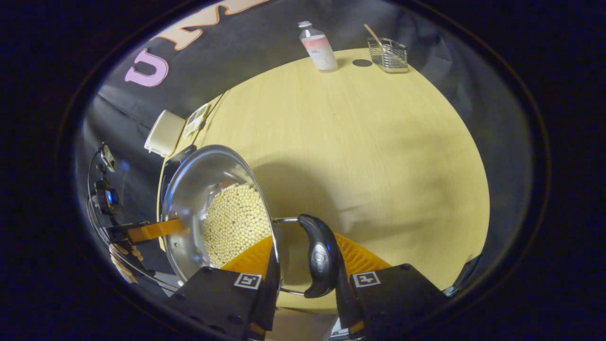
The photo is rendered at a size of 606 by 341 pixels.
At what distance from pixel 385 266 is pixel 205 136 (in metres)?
0.59

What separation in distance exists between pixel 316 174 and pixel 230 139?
27.0 cm

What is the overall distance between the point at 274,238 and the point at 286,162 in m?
0.19

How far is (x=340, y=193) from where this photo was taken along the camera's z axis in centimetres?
22.5

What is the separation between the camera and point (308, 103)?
30.4 cm

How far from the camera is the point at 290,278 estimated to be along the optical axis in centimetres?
20.1

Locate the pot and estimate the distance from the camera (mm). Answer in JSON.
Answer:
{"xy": [203, 166], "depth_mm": 210}

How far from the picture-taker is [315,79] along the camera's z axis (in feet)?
1.06

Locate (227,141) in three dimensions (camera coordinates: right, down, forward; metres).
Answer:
(-0.211, -0.103, 0.375)

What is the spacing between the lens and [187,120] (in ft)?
1.89

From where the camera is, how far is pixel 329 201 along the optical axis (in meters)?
0.23

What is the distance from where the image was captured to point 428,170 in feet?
0.59

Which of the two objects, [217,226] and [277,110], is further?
[277,110]

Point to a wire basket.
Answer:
(388, 54)

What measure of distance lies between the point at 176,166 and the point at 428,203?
633 mm

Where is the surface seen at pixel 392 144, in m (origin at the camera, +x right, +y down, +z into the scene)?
(0.144, -0.055, 0.214)

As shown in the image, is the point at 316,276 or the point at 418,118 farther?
the point at 418,118

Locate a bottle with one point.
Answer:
[319, 47]

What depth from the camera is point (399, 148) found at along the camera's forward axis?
0.21 metres

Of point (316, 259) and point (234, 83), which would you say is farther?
point (234, 83)
